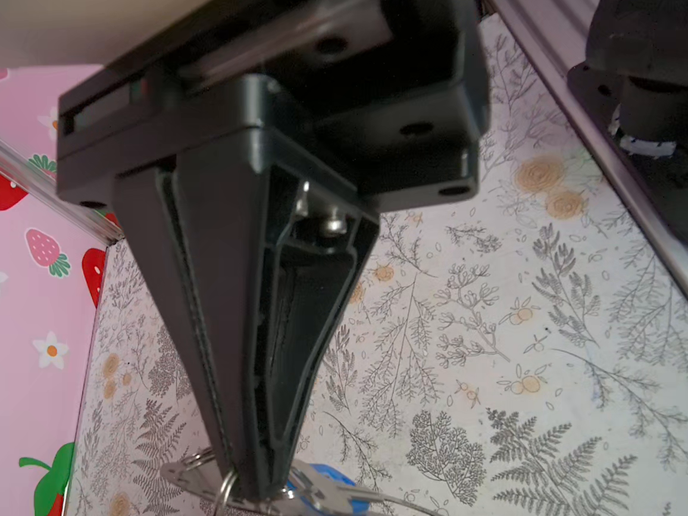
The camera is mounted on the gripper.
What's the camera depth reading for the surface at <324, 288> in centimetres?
11.9cm

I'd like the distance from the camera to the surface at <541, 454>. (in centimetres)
33.8cm

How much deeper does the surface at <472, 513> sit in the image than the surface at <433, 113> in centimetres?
23.9cm

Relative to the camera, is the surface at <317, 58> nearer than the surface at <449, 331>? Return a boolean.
true

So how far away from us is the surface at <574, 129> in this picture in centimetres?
47.0cm

